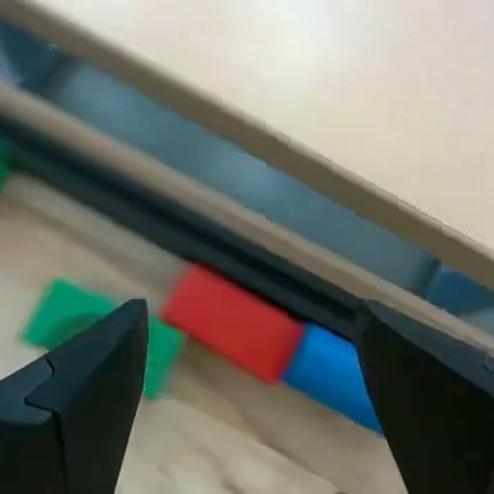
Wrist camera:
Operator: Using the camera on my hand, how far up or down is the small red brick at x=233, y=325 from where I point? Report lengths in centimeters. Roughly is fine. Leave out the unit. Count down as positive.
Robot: +5
